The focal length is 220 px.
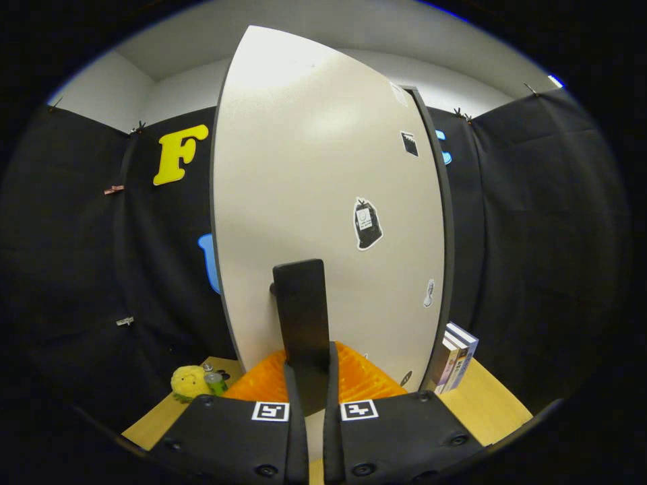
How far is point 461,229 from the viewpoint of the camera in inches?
31.22

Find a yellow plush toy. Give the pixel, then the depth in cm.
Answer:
[189, 382], 43.9 cm

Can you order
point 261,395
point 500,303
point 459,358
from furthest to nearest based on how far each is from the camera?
point 500,303 → point 459,358 → point 261,395

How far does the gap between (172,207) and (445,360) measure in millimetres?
1119

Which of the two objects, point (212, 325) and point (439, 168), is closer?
point (439, 168)

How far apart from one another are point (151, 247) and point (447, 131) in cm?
141.2

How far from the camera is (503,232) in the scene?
2.339ft

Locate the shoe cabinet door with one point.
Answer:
(324, 202)

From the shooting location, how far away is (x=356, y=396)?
77mm

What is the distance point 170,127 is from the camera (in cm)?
73.9

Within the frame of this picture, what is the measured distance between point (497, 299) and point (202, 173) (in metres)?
1.39

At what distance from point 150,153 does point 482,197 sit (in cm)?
154.9

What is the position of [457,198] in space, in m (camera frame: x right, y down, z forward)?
(0.560, -0.217, 0.789)

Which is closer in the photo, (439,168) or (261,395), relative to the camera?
(261,395)

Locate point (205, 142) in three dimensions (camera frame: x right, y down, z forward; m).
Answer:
(-0.494, -0.498, 0.757)

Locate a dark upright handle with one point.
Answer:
(301, 316)

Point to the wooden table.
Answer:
(486,404)

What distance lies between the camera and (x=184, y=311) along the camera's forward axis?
0.72 m

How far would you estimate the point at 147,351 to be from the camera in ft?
2.13

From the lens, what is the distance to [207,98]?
771 millimetres

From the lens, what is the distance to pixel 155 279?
0.71m
